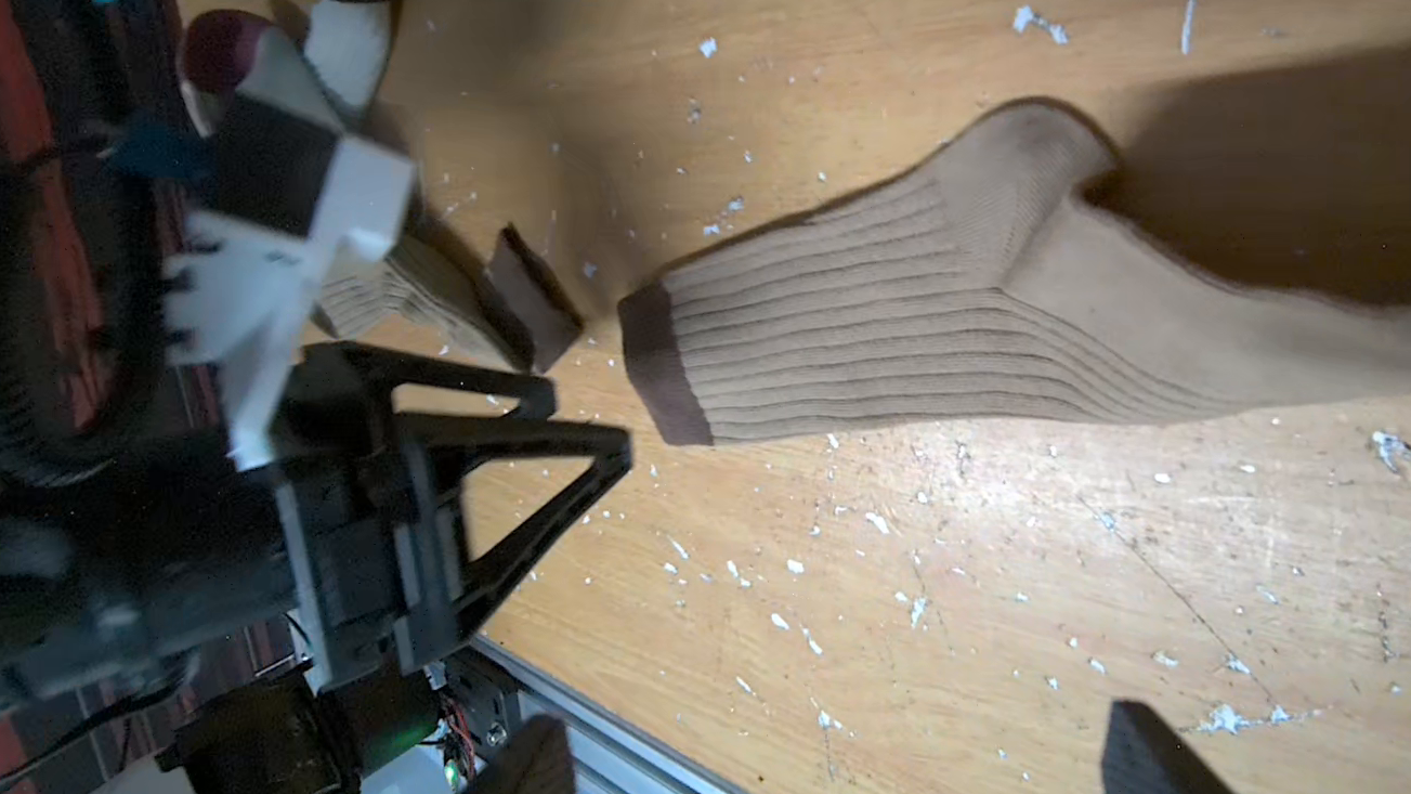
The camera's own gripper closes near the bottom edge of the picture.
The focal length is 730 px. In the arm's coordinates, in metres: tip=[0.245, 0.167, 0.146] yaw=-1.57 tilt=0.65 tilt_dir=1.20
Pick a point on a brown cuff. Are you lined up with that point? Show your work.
Brown cuff: pixel (658, 378)
Where the gripper would land if lowered vertically: (1106, 425)
Error right in the picture: about -0.179 m
Error up in the picture: about -0.019 m, after correcting for the viewing angle (in raw pixels, the point is above the landing spot)
Picture right, in the arm's axes = (cos(yaw), sin(yaw)) = (cos(-1.57), sin(-1.57)) = (0.001, -1.000)
Picture up, in the arm's axes = (-sin(yaw), cos(yaw)) = (1.000, 0.001)
Move = error right * picture right + error up * picture up = -0.179 * (0.001, -1.000) + (-0.019) * (1.000, 0.001) = (-0.019, 0.179) m
Target = tip + move = (0.245, 0.167) + (-0.019, 0.179) = (0.226, 0.346) m
Distance to move = sqrt((-0.019)^2 + 0.179^2) = 0.180 m
Lined up (within 0.02 m)? 0.180 >= 0.02, so no
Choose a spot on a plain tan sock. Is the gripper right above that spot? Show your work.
Plain tan sock: pixel (962, 293)
Where the gripper would land if lowered vertically: (1106, 425)
Error right in the picture: about -0.045 m
Error up in the picture: about 0.030 m
Picture right, in the arm's axes = (cos(yaw), sin(yaw)) = (cos(-1.57), sin(-1.57)) = (0.001, -1.000)
Picture up, in the arm's axes = (-sin(yaw), cos(yaw)) = (1.000, 0.001)
Move = error right * picture right + error up * picture up = -0.045 * (0.001, -1.000) + 0.030 * (1.000, 0.001) = (0.030, 0.045) m
Target = tip + move = (0.245, 0.167) + (0.030, 0.045) = (0.275, 0.212) m
Distance to move = sqrt(0.030^2 + 0.045^2) = 0.054 m
Lined up (within 0.02 m)? 0.054 >= 0.02, so no
